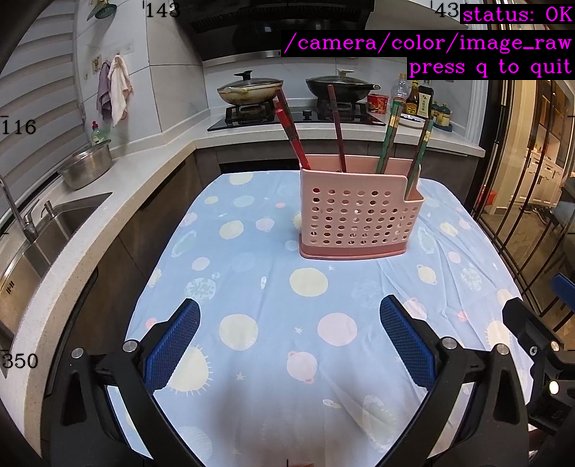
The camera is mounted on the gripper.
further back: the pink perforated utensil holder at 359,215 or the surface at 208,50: The surface at 208,50
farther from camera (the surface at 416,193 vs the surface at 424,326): The surface at 416,193
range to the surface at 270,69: 1.019 m
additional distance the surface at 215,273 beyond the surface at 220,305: 0.042 m
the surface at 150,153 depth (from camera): 0.686 m
